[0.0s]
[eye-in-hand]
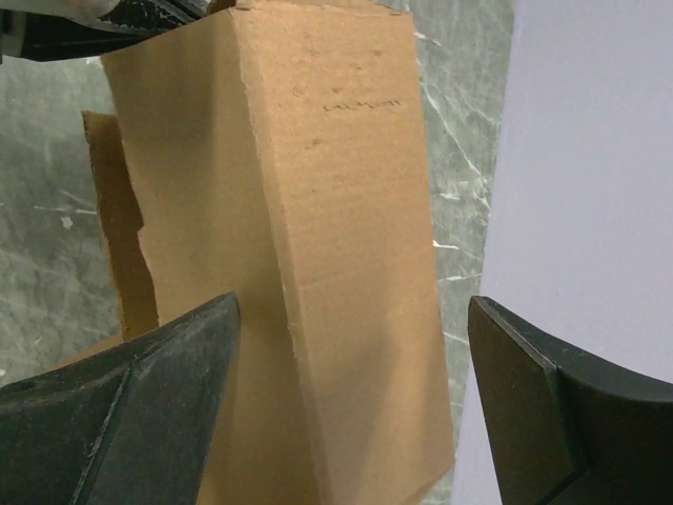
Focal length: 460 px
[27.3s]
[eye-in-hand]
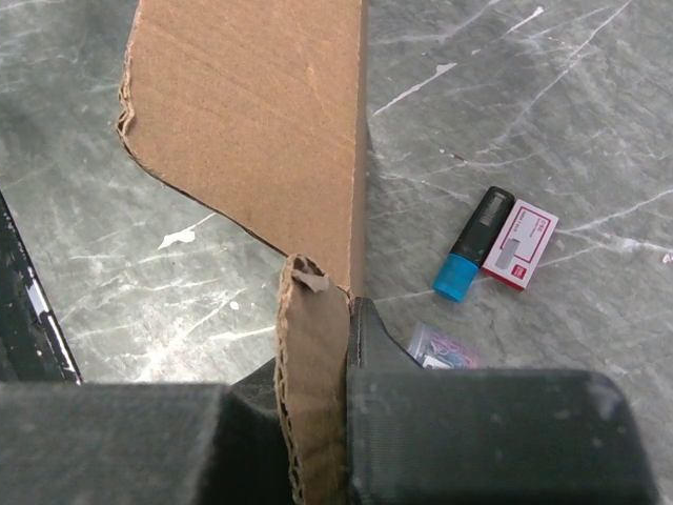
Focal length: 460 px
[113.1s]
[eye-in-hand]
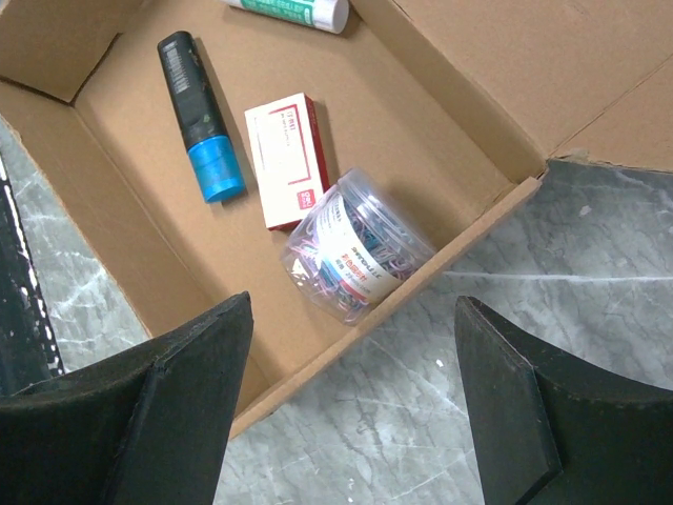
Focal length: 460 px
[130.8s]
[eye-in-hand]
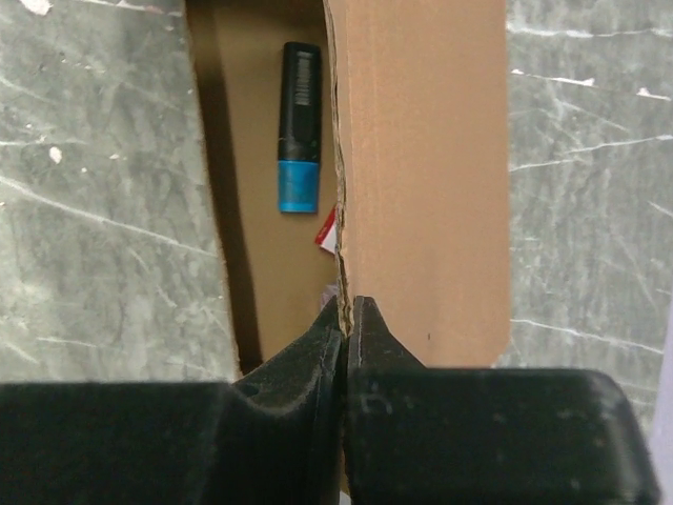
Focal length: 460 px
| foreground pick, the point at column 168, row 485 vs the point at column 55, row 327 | point at column 168, row 485 |
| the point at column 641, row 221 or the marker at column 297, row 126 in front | marker at column 297, row 126 |
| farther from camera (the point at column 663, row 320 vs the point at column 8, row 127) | point at column 663, row 320 |
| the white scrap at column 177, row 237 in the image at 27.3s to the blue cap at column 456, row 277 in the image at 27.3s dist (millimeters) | 246 |
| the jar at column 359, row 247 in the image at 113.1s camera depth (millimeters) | 199 |
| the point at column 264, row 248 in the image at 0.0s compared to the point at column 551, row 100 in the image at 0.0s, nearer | point at column 264, row 248 in the image at 0.0s |
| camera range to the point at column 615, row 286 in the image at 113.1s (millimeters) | 213 |
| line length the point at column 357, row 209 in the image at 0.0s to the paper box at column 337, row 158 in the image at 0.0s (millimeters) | 18 |
